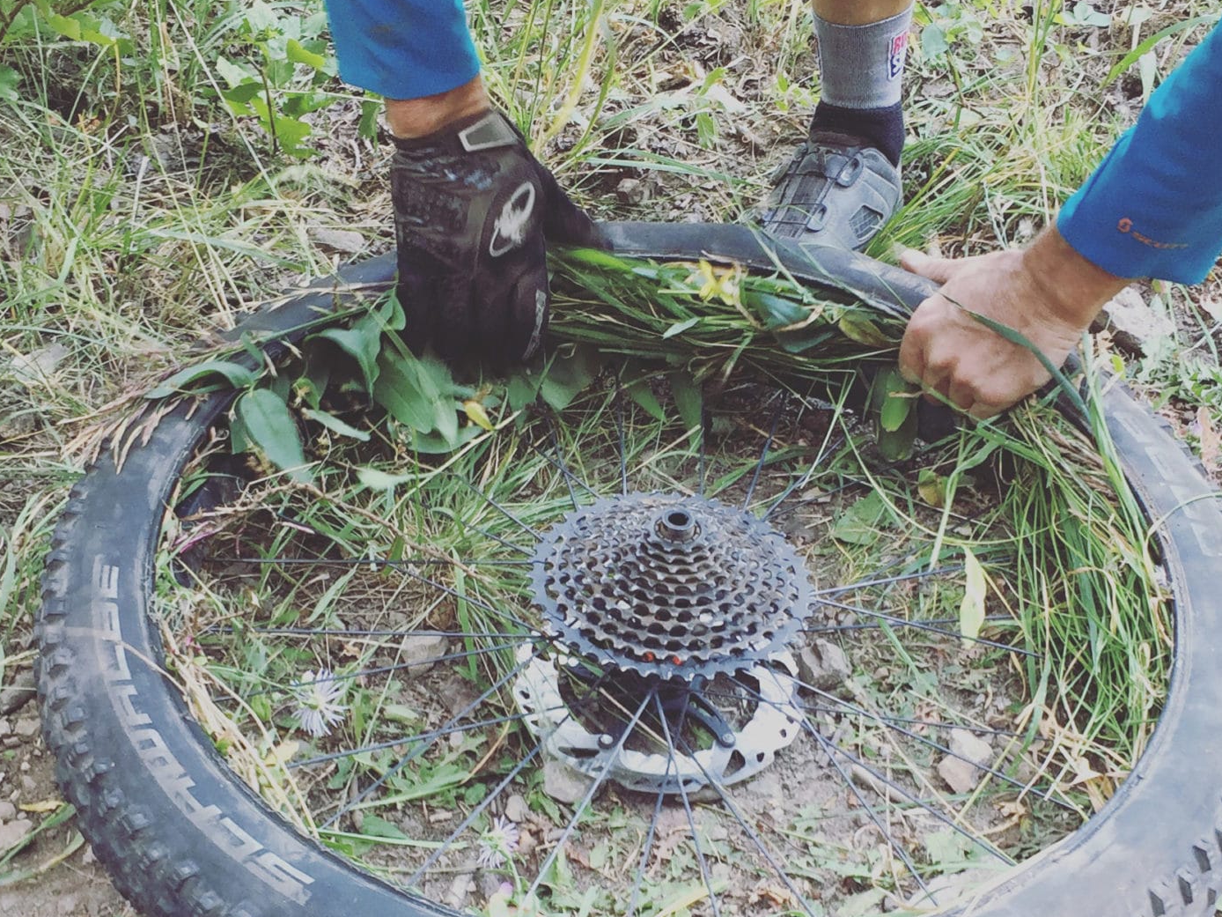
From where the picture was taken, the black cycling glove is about 115.7 cm away.
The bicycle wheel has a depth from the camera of 110.3 cm.
